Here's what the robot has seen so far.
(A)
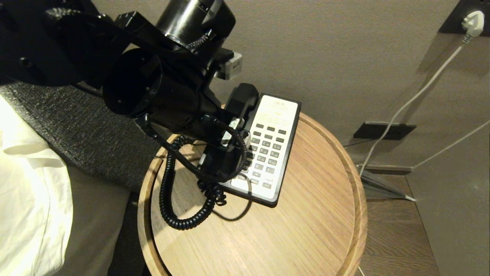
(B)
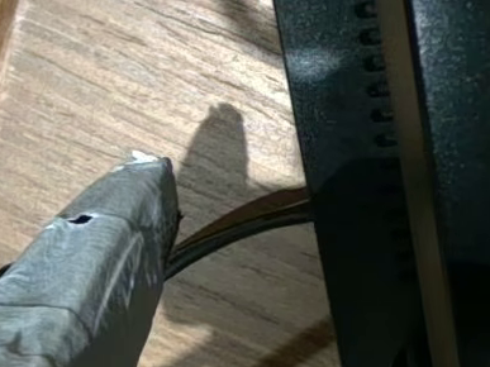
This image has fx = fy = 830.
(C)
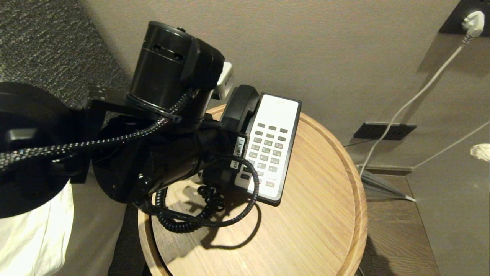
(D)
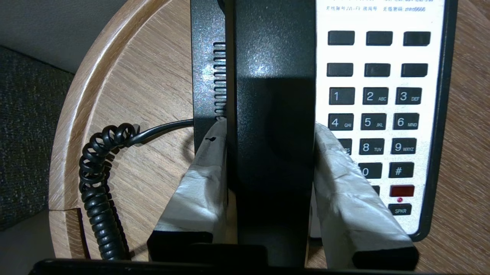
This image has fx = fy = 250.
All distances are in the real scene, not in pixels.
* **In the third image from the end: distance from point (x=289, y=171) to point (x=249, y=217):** 1.4 cm
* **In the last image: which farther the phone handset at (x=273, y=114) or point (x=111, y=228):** Point (x=111, y=228)
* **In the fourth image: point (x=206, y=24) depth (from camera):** 15.7 cm
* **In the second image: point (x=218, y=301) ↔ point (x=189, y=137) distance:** 4.0 cm
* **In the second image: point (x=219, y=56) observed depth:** 18.8 cm
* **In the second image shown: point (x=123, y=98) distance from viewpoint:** 19.6 cm
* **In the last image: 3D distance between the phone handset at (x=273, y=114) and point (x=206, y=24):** 8.5 cm
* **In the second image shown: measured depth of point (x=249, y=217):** 19.6 cm
